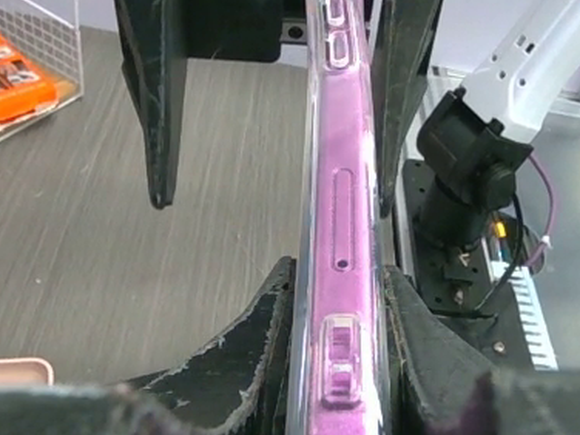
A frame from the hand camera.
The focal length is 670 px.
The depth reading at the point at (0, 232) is 56.2 cm.
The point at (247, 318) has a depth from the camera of 10.5 cm.
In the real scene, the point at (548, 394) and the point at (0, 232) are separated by 58.3 cm, point to point.
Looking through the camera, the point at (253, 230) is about 60.9 cm away.
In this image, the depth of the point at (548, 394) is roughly 3.4 cm.
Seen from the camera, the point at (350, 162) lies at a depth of 9.7 cm.
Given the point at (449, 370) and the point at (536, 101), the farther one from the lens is the point at (536, 101).
